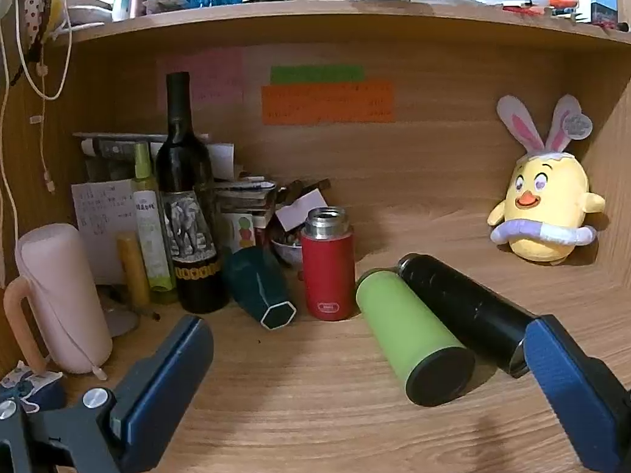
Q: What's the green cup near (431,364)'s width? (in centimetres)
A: 5.9 centimetres
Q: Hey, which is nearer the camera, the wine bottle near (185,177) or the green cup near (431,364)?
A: the green cup
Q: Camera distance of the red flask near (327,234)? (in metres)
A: 0.406 metres
